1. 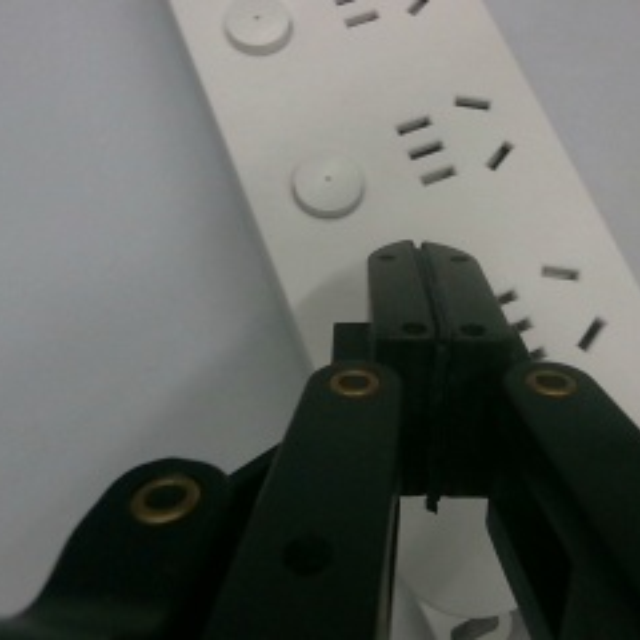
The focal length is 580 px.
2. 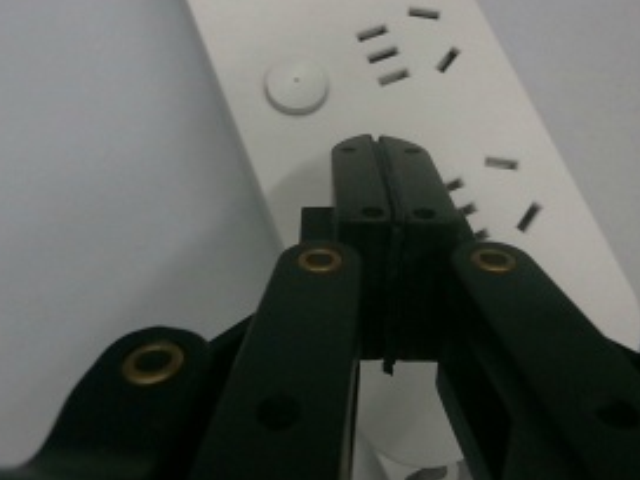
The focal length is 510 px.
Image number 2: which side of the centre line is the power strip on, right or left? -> right
